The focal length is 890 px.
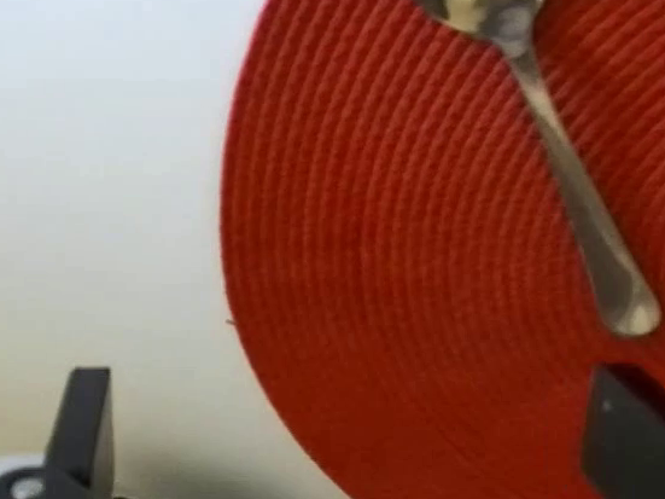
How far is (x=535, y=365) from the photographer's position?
0.32 meters

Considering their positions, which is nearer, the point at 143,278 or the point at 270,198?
the point at 270,198

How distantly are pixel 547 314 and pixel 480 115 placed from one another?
7.6 cm

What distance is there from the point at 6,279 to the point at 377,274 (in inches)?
5.36

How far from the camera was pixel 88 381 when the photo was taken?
144mm

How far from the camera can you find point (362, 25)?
10.09 inches

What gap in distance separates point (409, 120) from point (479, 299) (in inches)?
2.70

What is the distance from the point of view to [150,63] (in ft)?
0.88

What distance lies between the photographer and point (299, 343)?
31.9 centimetres

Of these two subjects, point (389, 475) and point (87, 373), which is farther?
point (389, 475)

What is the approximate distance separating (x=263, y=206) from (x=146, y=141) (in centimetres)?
4.3

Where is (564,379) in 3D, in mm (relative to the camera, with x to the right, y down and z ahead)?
(78, 45, 320)

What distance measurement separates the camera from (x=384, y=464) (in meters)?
0.35

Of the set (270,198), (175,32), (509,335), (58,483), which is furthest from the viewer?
(509,335)

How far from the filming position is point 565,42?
257 millimetres

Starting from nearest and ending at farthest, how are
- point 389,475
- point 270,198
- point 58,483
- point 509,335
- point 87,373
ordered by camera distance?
point 58,483, point 87,373, point 270,198, point 509,335, point 389,475

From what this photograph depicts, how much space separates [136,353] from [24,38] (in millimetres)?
126

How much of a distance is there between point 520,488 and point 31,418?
7.74 inches

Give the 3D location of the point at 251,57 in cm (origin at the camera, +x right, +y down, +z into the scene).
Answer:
(-2.4, -5.6, 26.3)

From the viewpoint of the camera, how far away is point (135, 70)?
26.9cm

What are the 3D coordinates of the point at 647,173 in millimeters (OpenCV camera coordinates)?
(89, -22, 277)

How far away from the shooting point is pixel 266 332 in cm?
31.7
